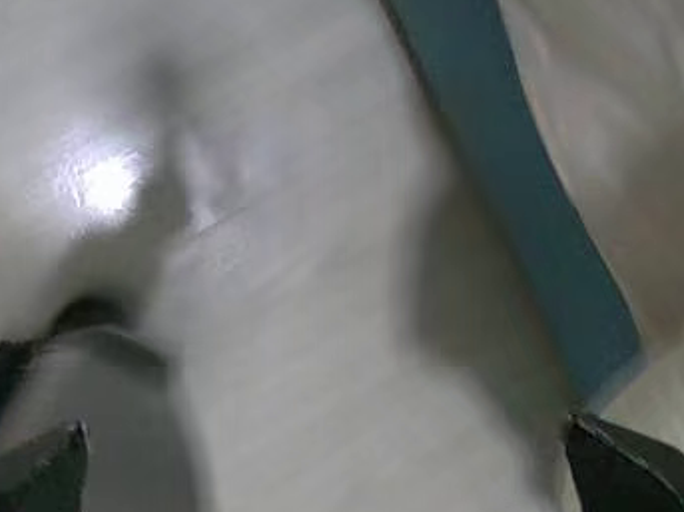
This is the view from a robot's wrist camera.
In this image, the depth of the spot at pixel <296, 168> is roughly 0.619 m.
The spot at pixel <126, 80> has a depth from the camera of 0.579 m.
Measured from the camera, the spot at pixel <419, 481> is 0.704 m away.
